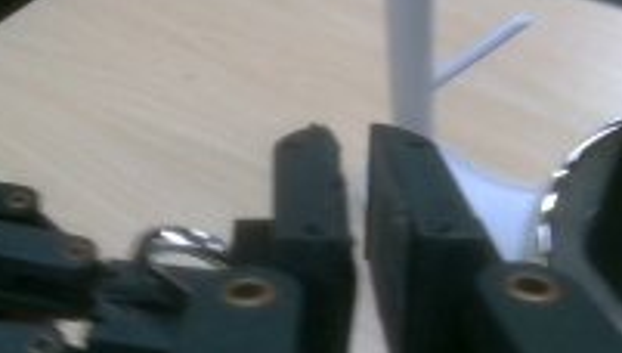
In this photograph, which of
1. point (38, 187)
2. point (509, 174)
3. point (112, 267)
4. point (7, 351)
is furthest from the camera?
point (38, 187)

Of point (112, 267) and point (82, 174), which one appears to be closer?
point (112, 267)

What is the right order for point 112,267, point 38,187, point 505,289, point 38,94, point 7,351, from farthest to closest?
point 38,94 > point 38,187 > point 112,267 > point 7,351 > point 505,289

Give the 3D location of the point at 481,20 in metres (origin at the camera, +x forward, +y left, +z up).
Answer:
(0.450, -0.114, 0.105)

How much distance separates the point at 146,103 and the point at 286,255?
0.37 meters

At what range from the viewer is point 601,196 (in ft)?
0.87

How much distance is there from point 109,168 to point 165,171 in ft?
0.12

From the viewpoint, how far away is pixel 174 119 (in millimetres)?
422

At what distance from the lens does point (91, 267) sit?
156 mm

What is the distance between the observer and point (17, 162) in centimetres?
41.2

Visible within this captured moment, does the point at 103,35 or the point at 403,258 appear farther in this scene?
the point at 103,35

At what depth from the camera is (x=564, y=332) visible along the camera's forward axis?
6.5 cm

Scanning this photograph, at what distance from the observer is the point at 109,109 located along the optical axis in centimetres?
43.4

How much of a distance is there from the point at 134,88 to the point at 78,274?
12.15 inches

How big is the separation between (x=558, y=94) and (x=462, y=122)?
6.0 centimetres

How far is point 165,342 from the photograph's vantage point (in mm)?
127

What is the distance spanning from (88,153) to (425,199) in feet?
1.18

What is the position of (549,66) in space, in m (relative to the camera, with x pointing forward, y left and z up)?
(0.414, -0.146, 0.068)

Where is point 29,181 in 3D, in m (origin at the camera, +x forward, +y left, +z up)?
(0.402, 0.171, -0.003)

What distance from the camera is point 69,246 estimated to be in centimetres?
15.9

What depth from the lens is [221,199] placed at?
14.83 inches

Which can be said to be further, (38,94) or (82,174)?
(38,94)

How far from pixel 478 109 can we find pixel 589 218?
137mm
